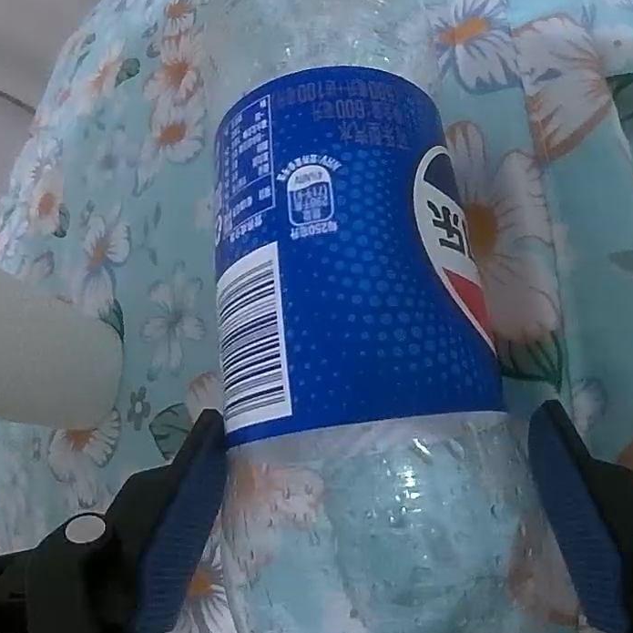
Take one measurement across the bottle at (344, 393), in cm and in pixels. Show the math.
Real size: about 5.8 cm
Opposite edges: (224, 398), (500, 388)
Size in the image = sqrt((500 - 224)^2 + (398 - 388)^2) = 276 px
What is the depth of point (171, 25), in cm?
33.6
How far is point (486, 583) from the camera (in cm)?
9.9
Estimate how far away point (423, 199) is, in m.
0.12
